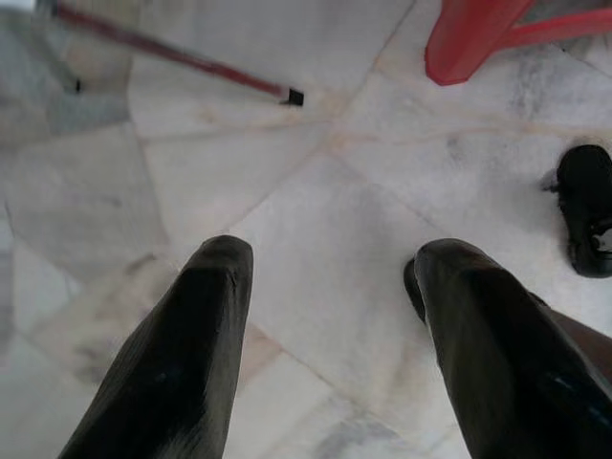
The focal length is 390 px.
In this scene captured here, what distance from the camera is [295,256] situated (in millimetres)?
659

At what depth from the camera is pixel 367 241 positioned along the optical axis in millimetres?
639

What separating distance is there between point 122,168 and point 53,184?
154 millimetres

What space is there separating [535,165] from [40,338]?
3.140ft

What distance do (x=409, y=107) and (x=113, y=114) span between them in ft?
1.696

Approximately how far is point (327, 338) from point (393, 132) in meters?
0.358

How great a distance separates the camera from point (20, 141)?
0.741m

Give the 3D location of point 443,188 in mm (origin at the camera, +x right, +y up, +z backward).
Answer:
(209, 64, -618)

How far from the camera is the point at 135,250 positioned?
2.324 ft

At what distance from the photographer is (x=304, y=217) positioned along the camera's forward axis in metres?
0.652

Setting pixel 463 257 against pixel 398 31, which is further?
pixel 398 31

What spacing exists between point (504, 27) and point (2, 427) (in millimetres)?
1152

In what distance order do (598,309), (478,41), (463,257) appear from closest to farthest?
(463,257) → (478,41) → (598,309)

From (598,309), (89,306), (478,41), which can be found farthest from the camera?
(89,306)

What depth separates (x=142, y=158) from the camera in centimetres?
69.1

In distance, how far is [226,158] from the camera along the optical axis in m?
0.665

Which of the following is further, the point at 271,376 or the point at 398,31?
the point at 271,376

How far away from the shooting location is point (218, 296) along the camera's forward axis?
6.7cm

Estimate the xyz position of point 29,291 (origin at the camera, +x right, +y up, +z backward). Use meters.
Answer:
(-0.556, -0.121, -0.762)

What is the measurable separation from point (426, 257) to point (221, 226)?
0.610 meters

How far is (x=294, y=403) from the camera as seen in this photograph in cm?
68.0

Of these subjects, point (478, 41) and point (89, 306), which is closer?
point (478, 41)

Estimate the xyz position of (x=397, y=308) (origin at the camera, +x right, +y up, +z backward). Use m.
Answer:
(0.141, -0.129, -0.639)
